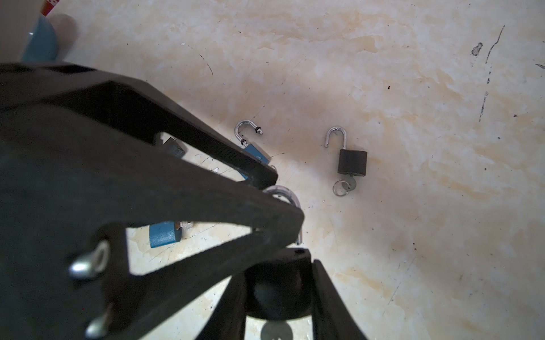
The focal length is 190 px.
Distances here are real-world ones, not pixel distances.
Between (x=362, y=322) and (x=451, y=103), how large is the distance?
0.272 metres

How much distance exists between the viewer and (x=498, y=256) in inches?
7.94

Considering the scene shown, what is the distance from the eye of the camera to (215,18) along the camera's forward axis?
13.01 inches

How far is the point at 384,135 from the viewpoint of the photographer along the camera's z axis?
24.7cm

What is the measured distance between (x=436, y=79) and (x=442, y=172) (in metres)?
0.121

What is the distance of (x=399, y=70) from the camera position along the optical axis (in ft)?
0.870

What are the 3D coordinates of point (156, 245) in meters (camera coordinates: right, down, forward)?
(-0.149, 0.092, 0.237)

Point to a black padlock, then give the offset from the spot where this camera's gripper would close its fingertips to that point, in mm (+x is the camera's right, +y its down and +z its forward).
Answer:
[278, 287], offset (2, -2, -14)

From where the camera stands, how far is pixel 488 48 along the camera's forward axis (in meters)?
0.257

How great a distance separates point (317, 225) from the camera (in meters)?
0.231

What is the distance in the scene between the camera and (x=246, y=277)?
0.277 feet

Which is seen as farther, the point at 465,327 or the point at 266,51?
the point at 266,51

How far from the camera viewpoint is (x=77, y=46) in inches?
14.03

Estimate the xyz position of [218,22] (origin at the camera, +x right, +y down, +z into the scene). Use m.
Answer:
(-0.099, -0.231, 0.327)

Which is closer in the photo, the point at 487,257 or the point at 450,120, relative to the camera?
the point at 487,257

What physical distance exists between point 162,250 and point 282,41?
1.090 ft

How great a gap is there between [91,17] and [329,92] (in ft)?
1.568
